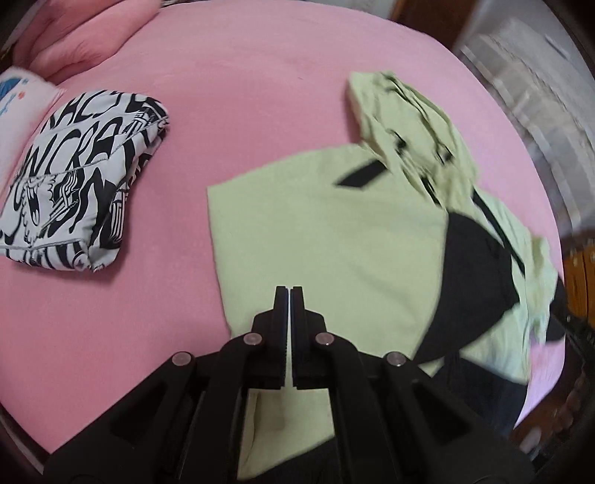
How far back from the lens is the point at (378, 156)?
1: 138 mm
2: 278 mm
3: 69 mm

2: 278 mm

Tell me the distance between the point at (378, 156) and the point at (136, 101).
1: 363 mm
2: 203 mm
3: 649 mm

1: 363 mm

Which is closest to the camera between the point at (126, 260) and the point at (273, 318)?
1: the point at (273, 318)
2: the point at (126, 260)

1: the point at (273, 318)

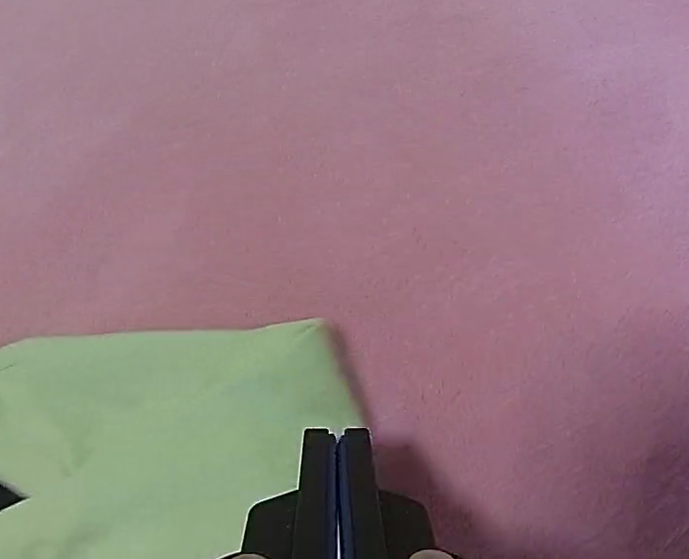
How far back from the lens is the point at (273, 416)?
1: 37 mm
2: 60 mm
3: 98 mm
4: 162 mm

4: 162 mm

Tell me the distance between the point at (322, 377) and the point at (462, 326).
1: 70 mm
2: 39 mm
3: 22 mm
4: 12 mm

2: 39 mm

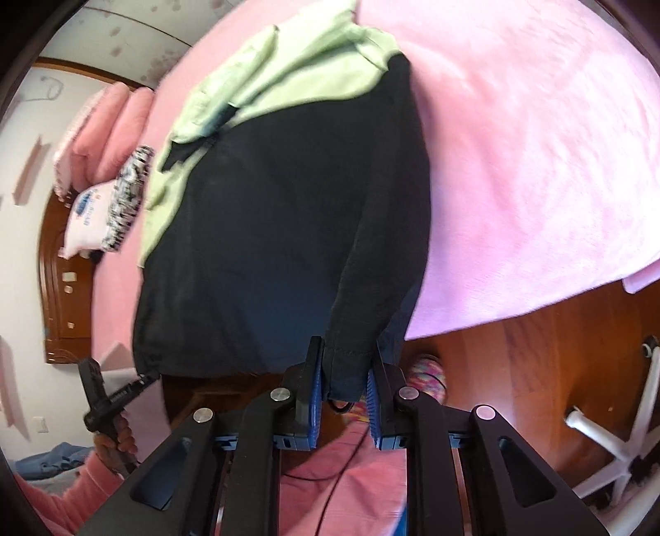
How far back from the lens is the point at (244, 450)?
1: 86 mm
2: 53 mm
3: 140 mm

2: 53 mm

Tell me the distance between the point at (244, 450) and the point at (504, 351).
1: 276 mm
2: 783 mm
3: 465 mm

2: 783 mm

